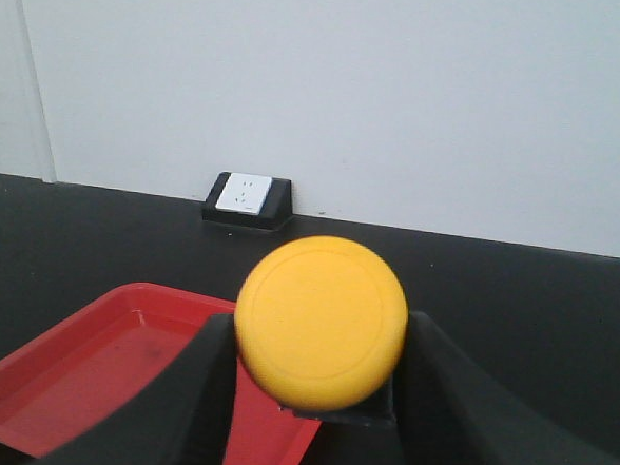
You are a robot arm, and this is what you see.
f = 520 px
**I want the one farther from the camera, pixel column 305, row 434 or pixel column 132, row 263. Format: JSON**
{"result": "pixel column 132, row 263"}

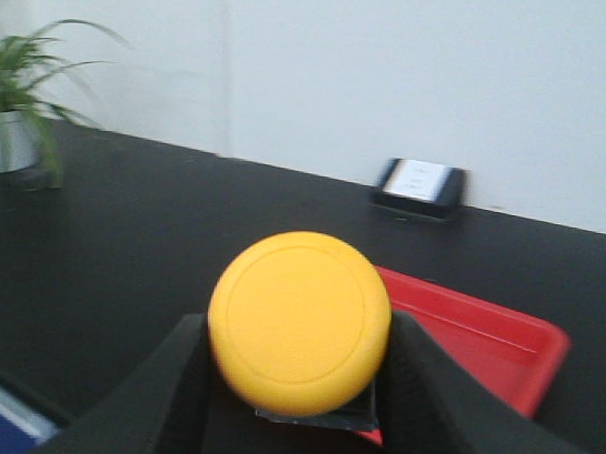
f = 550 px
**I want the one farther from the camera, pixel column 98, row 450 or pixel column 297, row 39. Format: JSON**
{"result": "pixel column 297, row 39"}

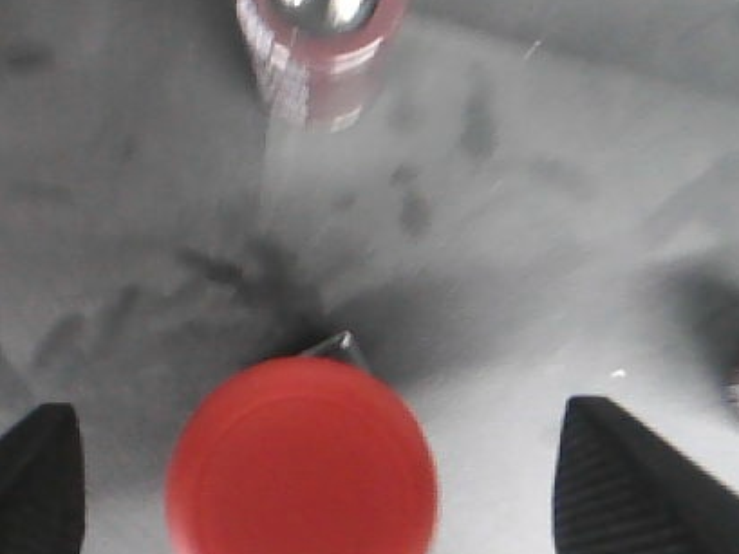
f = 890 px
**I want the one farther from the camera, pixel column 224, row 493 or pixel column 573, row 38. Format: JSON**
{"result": "pixel column 573, row 38"}

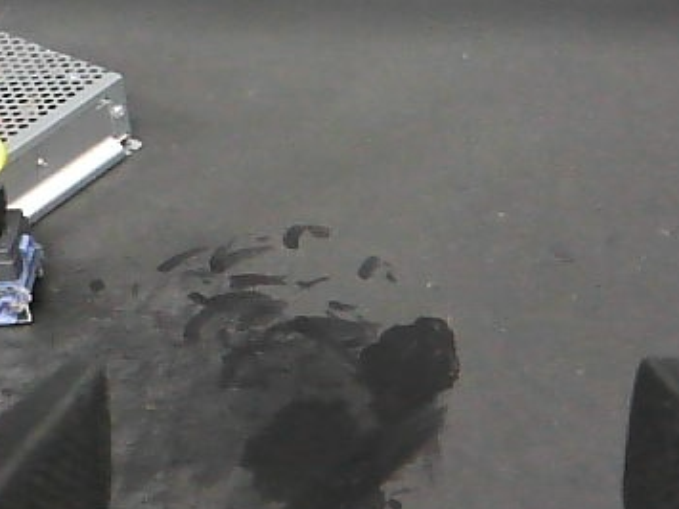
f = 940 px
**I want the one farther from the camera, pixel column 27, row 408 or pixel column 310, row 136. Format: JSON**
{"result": "pixel column 310, row 136"}

